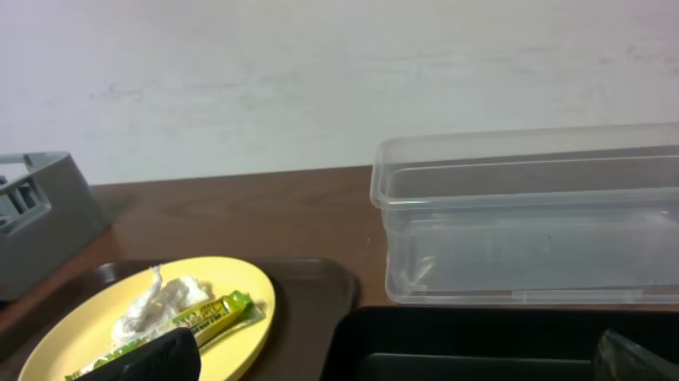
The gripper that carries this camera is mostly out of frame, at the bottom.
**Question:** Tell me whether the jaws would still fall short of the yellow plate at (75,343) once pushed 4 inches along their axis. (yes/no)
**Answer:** Yes.

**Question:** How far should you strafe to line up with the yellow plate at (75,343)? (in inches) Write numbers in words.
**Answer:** Left: ten inches.

